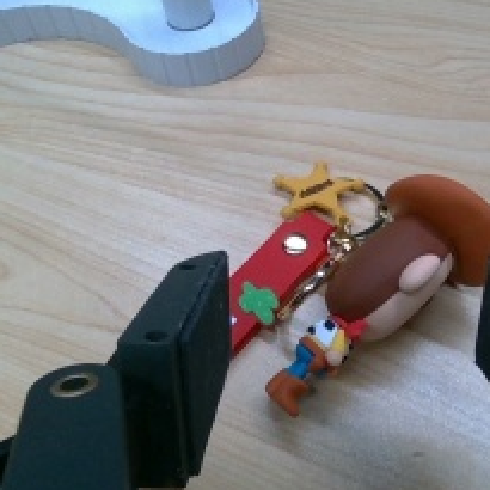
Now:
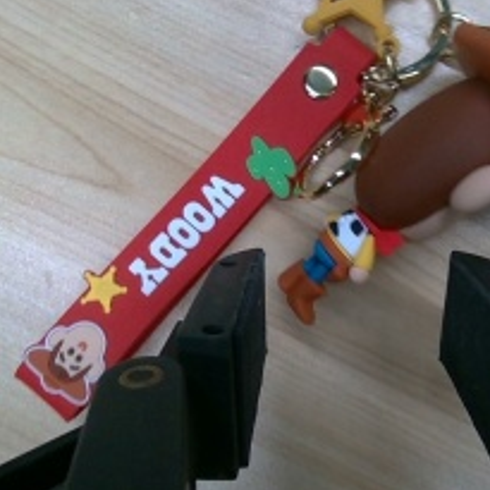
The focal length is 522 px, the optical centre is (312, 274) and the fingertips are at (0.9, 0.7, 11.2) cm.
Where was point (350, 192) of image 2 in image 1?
[322, 308]
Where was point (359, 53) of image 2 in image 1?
[323, 226]
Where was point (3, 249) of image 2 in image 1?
[17, 386]
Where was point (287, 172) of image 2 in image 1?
[272, 305]
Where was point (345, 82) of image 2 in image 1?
[314, 244]
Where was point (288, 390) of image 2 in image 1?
out of view
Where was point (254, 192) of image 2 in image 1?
[244, 322]
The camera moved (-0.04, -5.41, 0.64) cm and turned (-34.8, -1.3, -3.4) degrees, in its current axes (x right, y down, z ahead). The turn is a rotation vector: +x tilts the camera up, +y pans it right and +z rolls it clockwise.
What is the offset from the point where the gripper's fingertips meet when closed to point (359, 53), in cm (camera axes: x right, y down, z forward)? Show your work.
In image 1: (323, 226)
Lens distortion: small
Without the rotation = (323, 226) rotated by (34.8, 1.3, 3.4) degrees = (356, -163)
Parallax in y = -163 - 53 = -216 px
Pixels from centre = -163 - 274 = -437 px
Depth = (focal length * move down - pixels from centre * move ahead) / parallax = (522 * (-5.41) - (-437) * 0.64) / (-216) = (-2824.02 - (-279.68)) / (-216) = -2544.34 / (-216) = 11.8 cm
Right of the camera = (x - centre x) * depth / focal length = (359 - 312) * 11.8 / 522 = 1.1 cm
Down from the camera = (y - centre y) * depth / focal length = (53 - 274) * 11.8 / 522 = -5.0 cm
Offset = (right, down, depth) - fingertips = (1.1, -5.0, 11.8) - (0.9, 0.7, 11.2) = (0.2, -5.7, 0.6) cm
Between the fingers? no
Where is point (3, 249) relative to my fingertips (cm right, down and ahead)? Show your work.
In image 1: (17, 386)
Lens distortion: small
Without the rotation = (17, 386) rotated by (34.8, 1.3, 3.4) degrees = (16, 37)
Parallax in y = 37 - 249 = -212 px
Pixels from centre = 37 - 274 = -237 px
Depth = (focal length * move down - pixels from centre * move ahead) / parallax = (522 * (-5.41) - (-237) * 0.64) / (-212) = (-2824.02 - (-151.68)) / (-212) = -2672.34 / (-212) = 12.6 cm
Right of the camera = (x - centre x) * depth / focal length = (3 - 312) * 12.6 / 522 = -7.5 cm
Down from the camera = (y - centre y) * depth / focal length = (249 - 274) * 12.6 / 522 = -0.6 cm
Offset = (right, down, depth) - fingertips = (-7.5, -0.6, 12.6) - (0.9, 0.7, 11.2) = (-8.4, -1.3, 1.4) cm
Between the fingers? no
